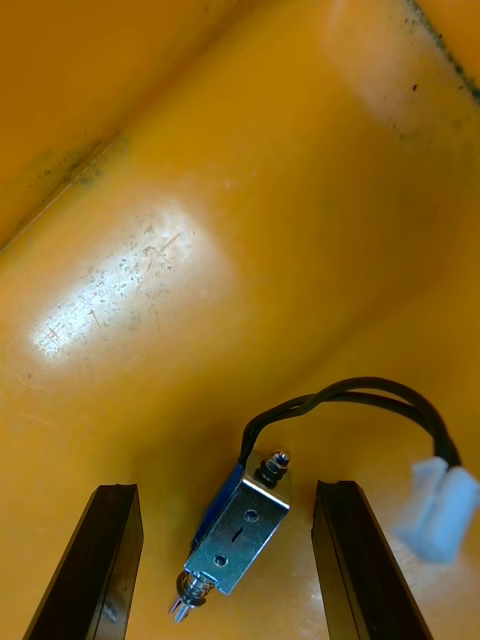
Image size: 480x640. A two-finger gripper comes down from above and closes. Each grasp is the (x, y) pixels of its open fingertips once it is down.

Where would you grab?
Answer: [[164, 497], [282, 562]]

